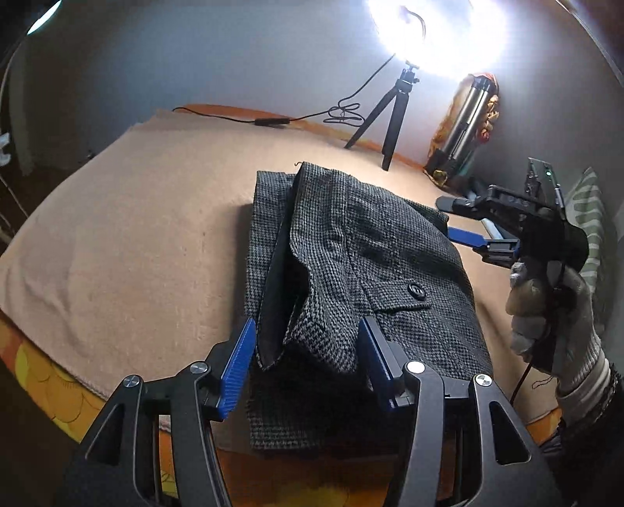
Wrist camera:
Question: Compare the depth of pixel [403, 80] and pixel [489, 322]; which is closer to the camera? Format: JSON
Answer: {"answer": "pixel [489, 322]"}

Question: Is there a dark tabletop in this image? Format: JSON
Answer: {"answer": false}

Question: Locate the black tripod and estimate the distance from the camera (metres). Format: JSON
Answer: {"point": [397, 118], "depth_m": 0.362}

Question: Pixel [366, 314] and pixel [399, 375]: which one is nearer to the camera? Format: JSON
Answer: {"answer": "pixel [399, 375]"}

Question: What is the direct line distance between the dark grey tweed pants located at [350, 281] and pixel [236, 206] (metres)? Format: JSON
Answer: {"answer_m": 0.160}

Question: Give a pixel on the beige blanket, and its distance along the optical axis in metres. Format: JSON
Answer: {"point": [137, 233], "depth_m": 0.181}

